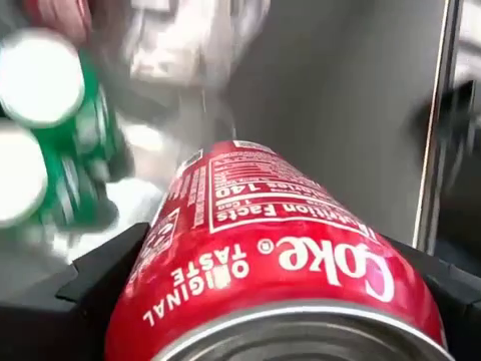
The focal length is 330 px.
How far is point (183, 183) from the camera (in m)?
0.10
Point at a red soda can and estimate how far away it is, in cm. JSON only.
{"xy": [269, 280], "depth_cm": 5.1}
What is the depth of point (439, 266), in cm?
7.4
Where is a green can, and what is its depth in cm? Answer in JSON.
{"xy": [17, 185], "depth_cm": 18.6}
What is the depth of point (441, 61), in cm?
41.5
